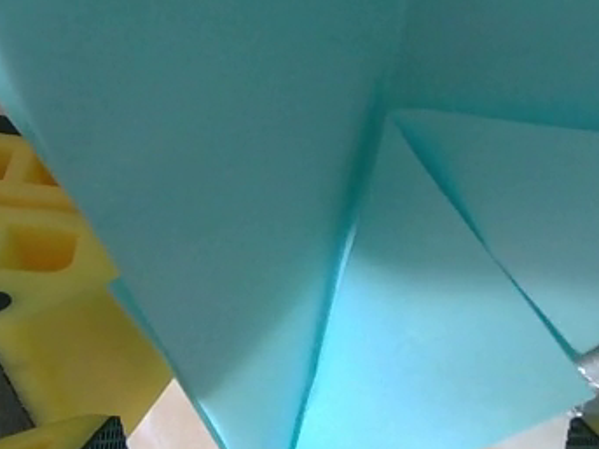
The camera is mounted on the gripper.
How long would a straight line from the spot at pixel 198,248 to the spot at pixel 437,138 be? Answer in metres.
Answer:
0.034
Camera distance of the spot at pixel 247,416? Answer in metres.
Answer:
0.117
How far is the spot at pixel 341,20 to the spot at pixel 545,100? Answer in metres.
Answer:
0.025
Work out how far the spot at pixel 341,20 is from the camera's viewpoint. Answer in metres.
Answer:
0.078
Say the depth of the spot at pixel 545,100. Answer in metres.
Answer:
0.077
Estimate the camera's range to the spot at pixel 198,248. Answer in metres.
Answer:
0.088
How far off is the spot at pixel 589,381 from whoever took this picture? Answer in metres.
Answer:
0.087
Range to the spot at pixel 119,287? Answer in metres.
Answer:
0.095
